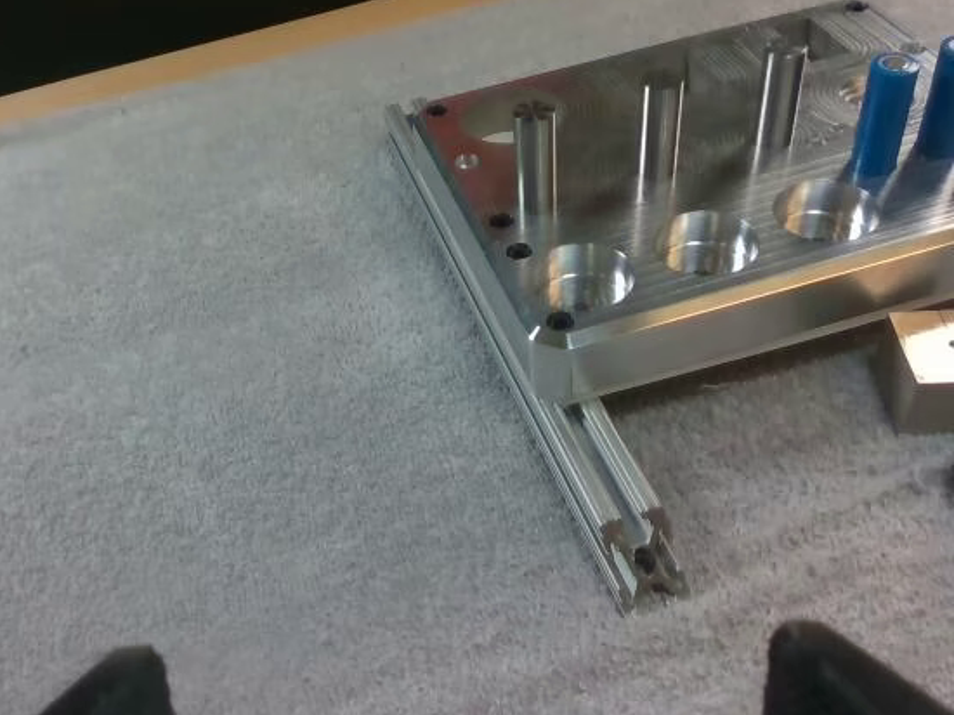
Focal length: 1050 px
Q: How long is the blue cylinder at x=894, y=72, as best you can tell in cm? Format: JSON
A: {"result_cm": 4.9}
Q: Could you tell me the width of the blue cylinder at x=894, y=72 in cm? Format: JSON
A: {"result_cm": 1.8}
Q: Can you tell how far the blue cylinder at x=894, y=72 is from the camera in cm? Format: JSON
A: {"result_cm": 41.5}
